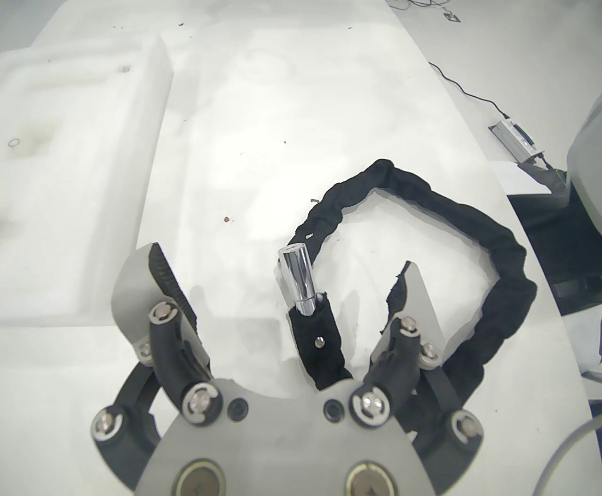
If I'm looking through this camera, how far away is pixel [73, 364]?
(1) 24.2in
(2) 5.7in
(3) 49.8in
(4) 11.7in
(2) 5.7in
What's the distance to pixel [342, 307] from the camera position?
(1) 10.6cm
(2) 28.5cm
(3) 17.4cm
(3) 17.4cm
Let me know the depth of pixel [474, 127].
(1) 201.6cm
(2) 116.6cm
(2) 116.6cm
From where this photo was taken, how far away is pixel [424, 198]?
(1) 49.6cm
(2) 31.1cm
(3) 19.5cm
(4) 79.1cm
(3) 19.5cm
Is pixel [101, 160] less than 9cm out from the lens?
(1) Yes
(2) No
(2) No
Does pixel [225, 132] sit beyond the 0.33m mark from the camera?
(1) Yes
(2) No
(2) No
